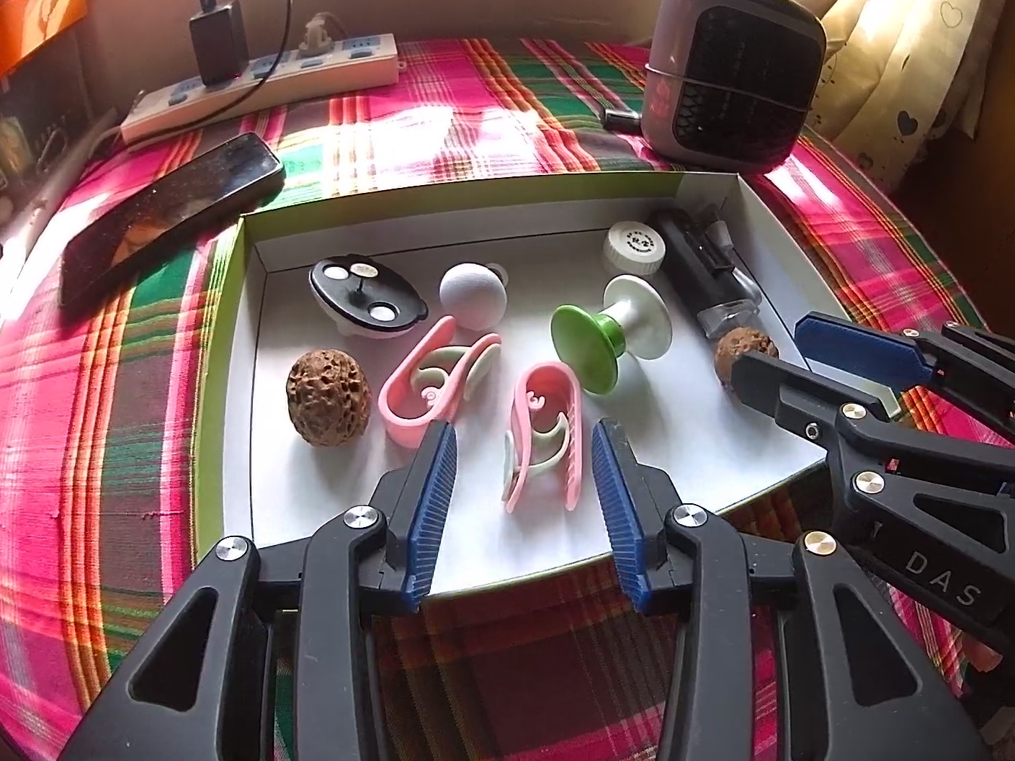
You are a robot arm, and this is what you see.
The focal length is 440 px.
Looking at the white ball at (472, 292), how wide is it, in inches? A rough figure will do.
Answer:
1
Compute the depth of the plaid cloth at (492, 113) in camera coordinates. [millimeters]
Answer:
289
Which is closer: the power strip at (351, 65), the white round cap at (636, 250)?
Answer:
white round cap
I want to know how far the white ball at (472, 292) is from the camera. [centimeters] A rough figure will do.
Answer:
16
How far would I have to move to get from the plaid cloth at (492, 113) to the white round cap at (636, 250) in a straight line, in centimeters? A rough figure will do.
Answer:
17
